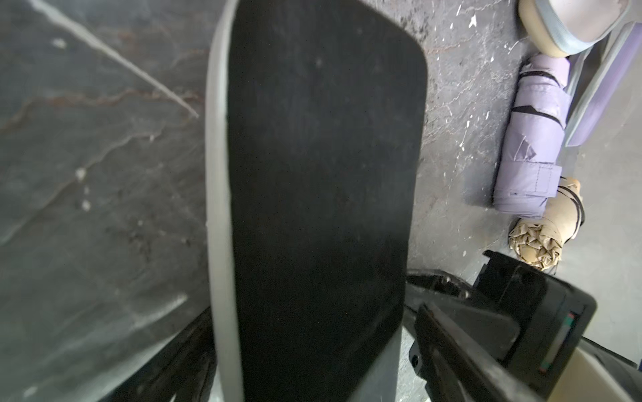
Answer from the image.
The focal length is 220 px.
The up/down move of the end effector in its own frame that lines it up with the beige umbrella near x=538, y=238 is 9 centimetres down.
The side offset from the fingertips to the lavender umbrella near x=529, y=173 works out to 21 centimetres to the right.
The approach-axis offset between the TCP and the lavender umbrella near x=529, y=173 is 15 centimetres.
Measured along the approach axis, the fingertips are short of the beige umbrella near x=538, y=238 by 17 centimetres.
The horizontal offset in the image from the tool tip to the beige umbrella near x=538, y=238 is 28 centimetres to the right.
